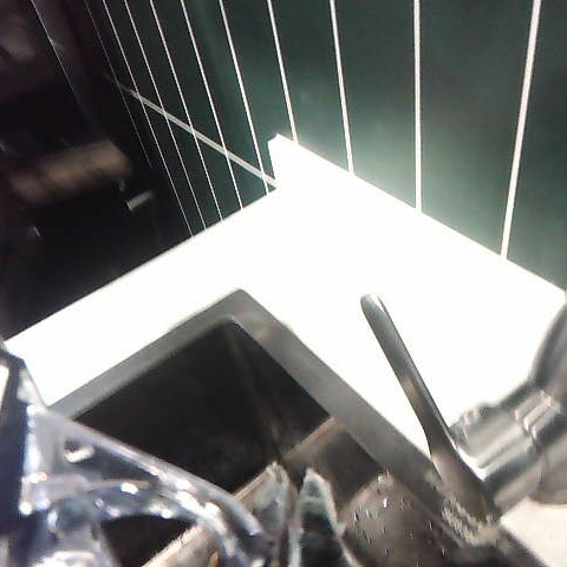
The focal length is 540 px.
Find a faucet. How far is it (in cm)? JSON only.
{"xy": [520, 448], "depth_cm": 23.5}
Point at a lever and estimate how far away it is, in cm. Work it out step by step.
Location: (454, 463)
Edge pixels: (362, 302), (488, 523)
Span in pixels = sqrt((488 - 362)^2 + (523 - 302)^2) = 254 px
Actual span ≈ 11.2 cm
Depth = focal length * actual span / span in pixels = 540 * 11.2 / 254 = 23.8 cm
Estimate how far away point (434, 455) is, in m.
0.25
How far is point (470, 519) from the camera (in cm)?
29.7
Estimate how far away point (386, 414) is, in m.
0.35
